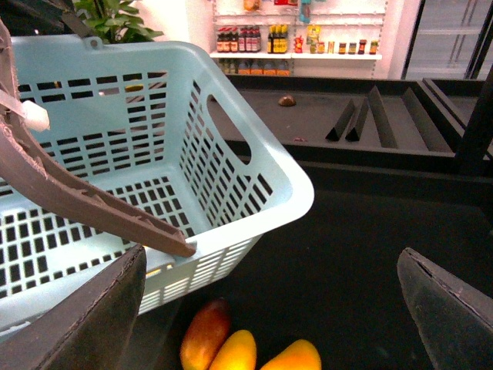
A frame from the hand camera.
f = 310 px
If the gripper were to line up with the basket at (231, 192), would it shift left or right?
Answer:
left
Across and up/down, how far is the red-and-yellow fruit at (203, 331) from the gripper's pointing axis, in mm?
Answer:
left: 71 millimeters and down: 331 millimeters
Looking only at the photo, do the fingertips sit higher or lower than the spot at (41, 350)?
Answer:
higher
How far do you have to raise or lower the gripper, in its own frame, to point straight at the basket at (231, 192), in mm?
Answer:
down: 126 millimeters
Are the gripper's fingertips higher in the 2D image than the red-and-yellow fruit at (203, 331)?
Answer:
yes
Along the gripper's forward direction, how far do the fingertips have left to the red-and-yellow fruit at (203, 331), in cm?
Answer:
20.3 centimeters
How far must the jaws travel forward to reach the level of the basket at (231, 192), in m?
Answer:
0.254 meters
